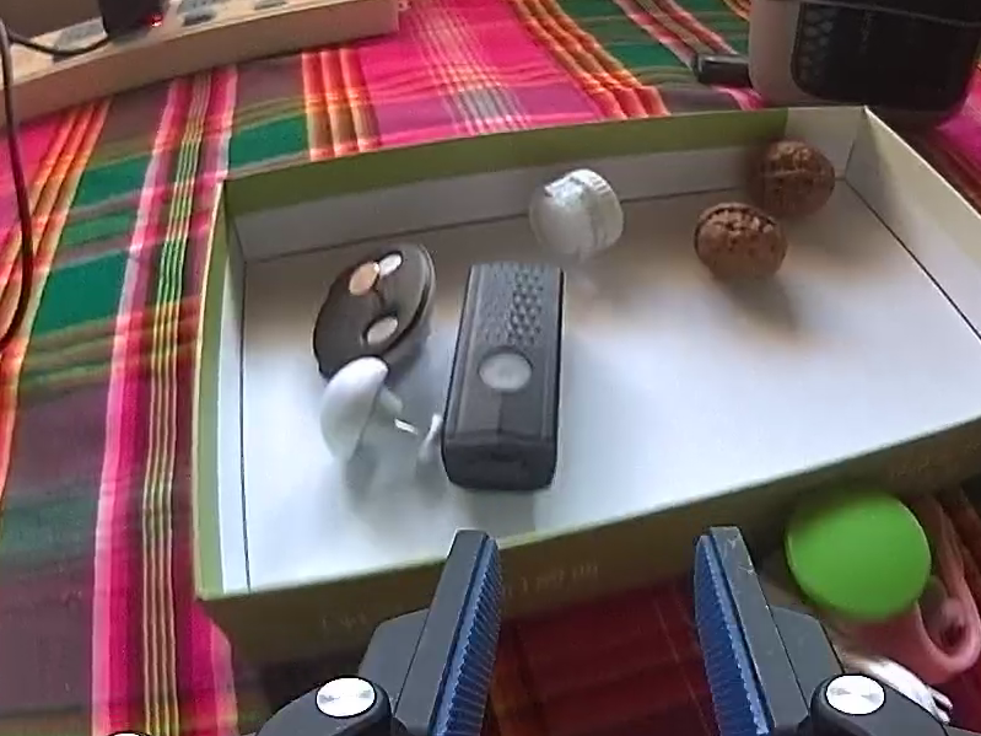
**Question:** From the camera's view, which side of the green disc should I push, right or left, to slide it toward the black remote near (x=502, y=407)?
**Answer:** right

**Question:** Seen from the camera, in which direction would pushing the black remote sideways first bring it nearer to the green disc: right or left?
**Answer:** right

